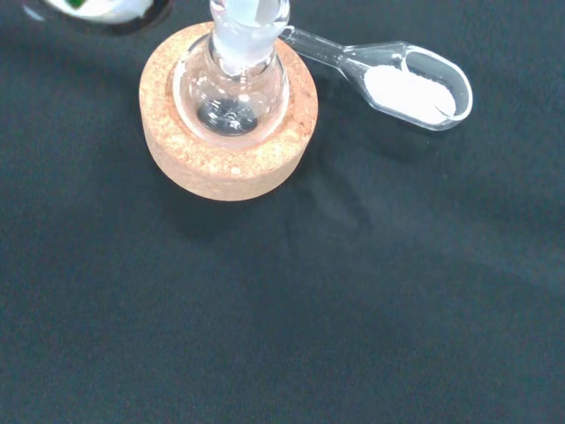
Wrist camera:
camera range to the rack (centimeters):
Not in view
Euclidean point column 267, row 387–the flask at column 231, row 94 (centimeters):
12.2
